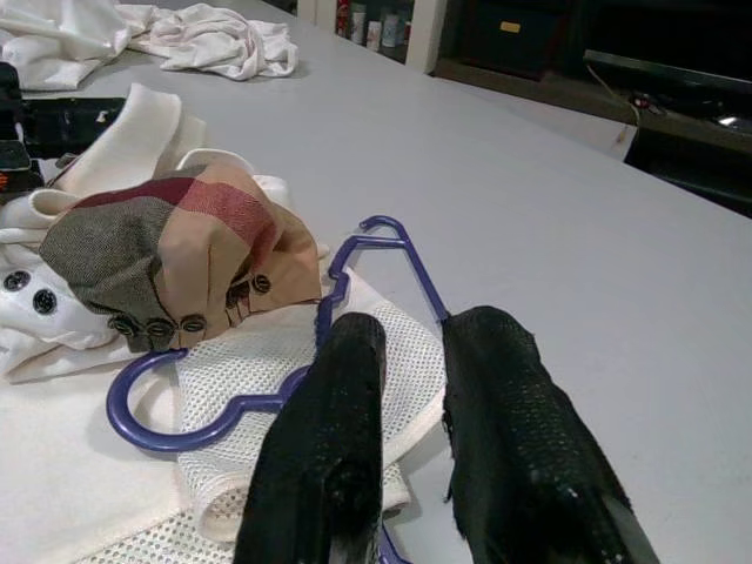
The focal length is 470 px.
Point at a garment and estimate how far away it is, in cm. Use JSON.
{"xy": [194, 252], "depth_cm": 19.0}
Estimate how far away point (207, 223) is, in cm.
19.2
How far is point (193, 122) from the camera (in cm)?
29.2
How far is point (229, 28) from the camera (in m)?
0.663
